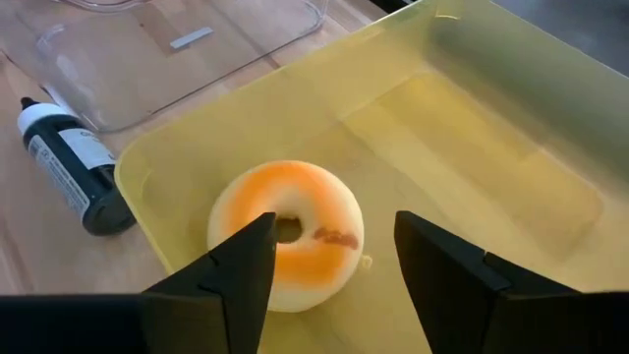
If you measured from the camera, would the orange donut at pixel column 286, row 233 or pixel column 442, row 143 be closer? Answer: the orange donut at pixel column 286, row 233
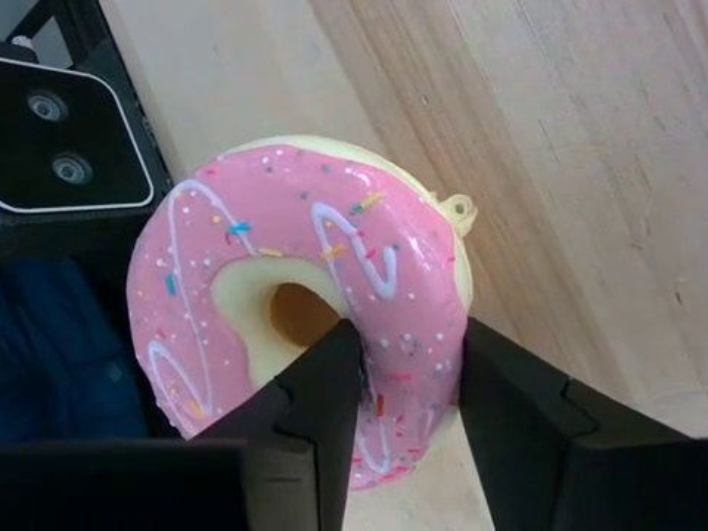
If you measured from the camera, would pixel column 568, row 431 or pixel column 47, row 191 be closer? Answer: pixel column 568, row 431
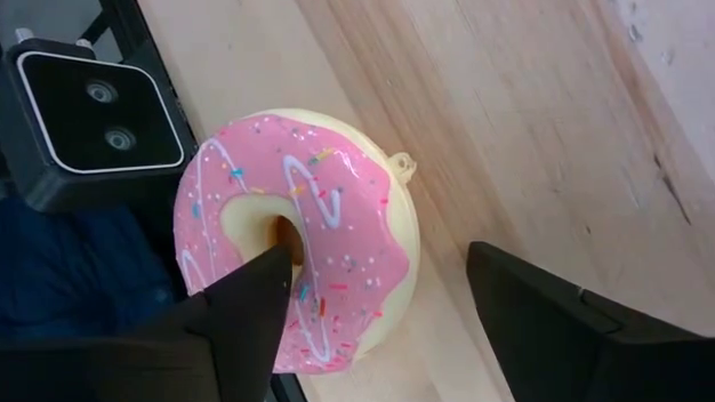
If you measured from the camera, would pixel column 386, row 78 or pixel column 643, row 244 be closer? Answer: pixel column 643, row 244
